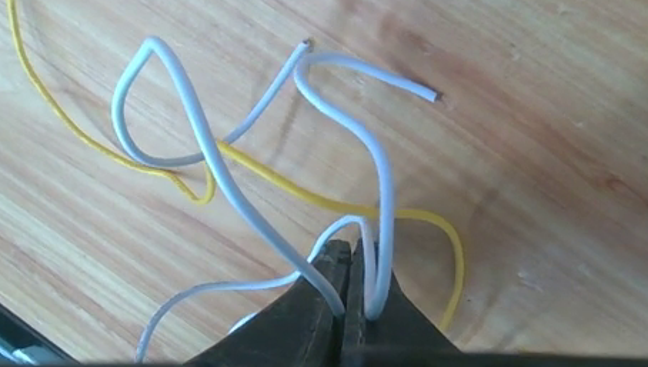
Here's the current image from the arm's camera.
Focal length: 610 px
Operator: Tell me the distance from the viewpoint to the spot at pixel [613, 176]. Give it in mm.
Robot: The depth is 110 millimeters.
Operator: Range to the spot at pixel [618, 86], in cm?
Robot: Approximately 10.0 centimeters.
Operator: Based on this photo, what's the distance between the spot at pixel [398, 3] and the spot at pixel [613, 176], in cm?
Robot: I'd say 5.1 centimeters.
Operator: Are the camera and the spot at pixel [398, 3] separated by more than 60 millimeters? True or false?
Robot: True.
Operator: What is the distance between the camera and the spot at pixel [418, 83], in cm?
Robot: I'd estimate 12.1 centimeters.
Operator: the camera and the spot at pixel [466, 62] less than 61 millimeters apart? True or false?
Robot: False.
